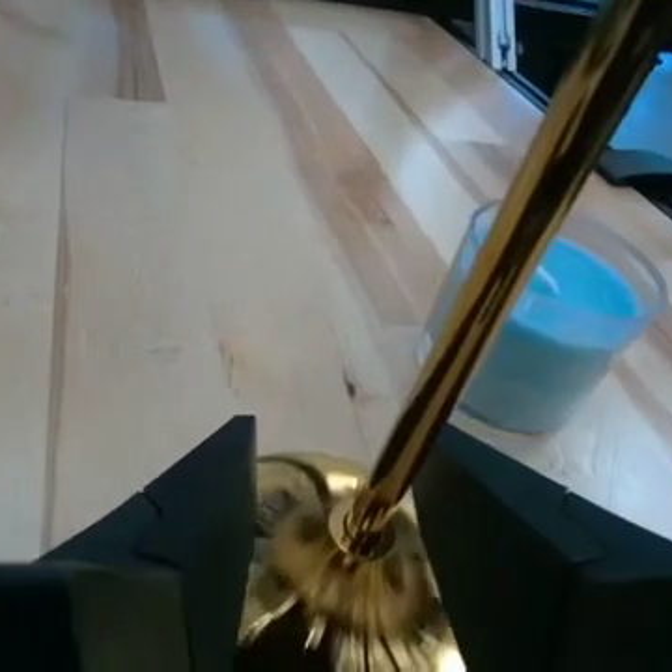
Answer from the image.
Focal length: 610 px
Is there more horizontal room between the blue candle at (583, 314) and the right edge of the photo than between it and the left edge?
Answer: no
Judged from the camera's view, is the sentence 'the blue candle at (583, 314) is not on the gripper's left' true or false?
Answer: true
